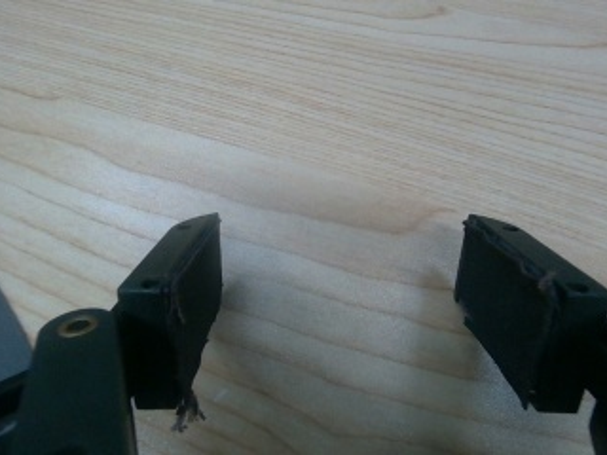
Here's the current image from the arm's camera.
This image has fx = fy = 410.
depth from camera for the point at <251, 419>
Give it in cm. around 9.4 centimeters
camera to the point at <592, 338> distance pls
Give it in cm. around 6.4 centimeters
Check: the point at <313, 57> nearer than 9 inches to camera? yes
